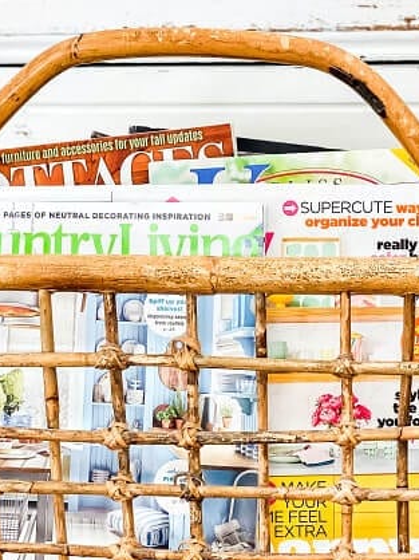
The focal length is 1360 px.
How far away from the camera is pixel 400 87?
1.00 m

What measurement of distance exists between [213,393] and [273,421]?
0.04 meters

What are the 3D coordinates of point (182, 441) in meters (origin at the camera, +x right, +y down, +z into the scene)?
(-0.01, 0.09, 0.75)

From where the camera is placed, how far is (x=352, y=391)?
0.76 metres

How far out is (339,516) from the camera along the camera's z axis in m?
0.82

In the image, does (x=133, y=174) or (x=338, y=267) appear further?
(x=133, y=174)

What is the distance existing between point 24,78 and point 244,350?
22 cm

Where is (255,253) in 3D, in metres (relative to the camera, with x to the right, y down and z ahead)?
(0.03, -0.02, 0.78)

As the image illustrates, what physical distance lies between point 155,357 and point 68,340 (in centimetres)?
10

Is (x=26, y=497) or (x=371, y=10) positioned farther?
(x=371, y=10)

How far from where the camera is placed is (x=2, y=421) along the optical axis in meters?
0.82

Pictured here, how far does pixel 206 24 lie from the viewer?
3.32 feet

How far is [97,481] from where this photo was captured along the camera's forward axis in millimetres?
789

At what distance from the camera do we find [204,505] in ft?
2.61

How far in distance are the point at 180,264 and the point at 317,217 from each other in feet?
0.37

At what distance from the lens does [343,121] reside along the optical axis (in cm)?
102

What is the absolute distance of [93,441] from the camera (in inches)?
29.9

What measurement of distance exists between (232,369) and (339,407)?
0.32ft

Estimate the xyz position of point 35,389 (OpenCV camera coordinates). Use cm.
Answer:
(-10, 7, 81)

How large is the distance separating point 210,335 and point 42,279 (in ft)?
0.37
